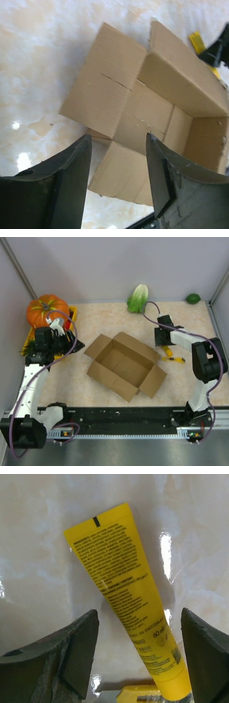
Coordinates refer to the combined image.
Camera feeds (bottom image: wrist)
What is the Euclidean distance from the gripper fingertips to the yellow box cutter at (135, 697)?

The fingertips are 0.084 m from the yellow box cutter at (135, 697).

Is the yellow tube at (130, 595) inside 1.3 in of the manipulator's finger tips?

Yes.

